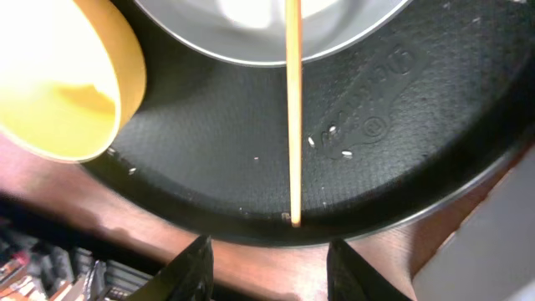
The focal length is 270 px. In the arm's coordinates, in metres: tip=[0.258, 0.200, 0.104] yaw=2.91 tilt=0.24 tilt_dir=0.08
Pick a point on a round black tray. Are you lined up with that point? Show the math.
Round black tray: at (419, 104)
Going straight down, the gripper lands at: (300, 130)
Gap right in the picture: about 0.070 m
Gap up in the picture: about 0.023 m
Picture right, in the arm's axes = (cos(yaw), sin(yaw)) = (cos(2.91), sin(2.91)) = (-0.973, 0.230)
Picture up, in the arm's axes = (-sin(yaw), cos(yaw)) = (-0.230, -0.973)
Move = gap right * picture right + gap up * picture up = 0.070 * (-0.973, 0.230) + 0.023 * (-0.230, -0.973) = (-0.073, -0.006) m
Goal = tip + move = (0.258, 0.200) + (-0.073, -0.006) = (0.185, 0.194) m
Length of the move = sqrt((-0.073)^2 + (-0.006)^2) = 0.073 m
Lined up (within 0.02 m)? 0.073 >= 0.02, so no
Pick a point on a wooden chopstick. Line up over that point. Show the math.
Wooden chopstick: at (294, 33)
Going straight down, the gripper lands at: (300, 130)
Gap right in the picture: about -0.005 m
Gap up in the picture: about 0.061 m
Picture right, in the arm's axes = (cos(yaw), sin(yaw)) = (cos(2.91), sin(2.91)) = (-0.973, 0.230)
Picture up, in the arm's axes = (-sin(yaw), cos(yaw)) = (-0.230, -0.973)
Move = gap right * picture right + gap up * picture up = -0.005 * (-0.973, 0.230) + 0.061 * (-0.230, -0.973) = (-0.009, -0.061) m
Goal = tip + move = (0.258, 0.200) + (-0.009, -0.061) = (0.249, 0.139) m
Length of the move = sqrt((-0.009)^2 + (-0.061)^2) = 0.062 m
Lined up before moving (within 0.02 m)? 0.062 >= 0.02, so no
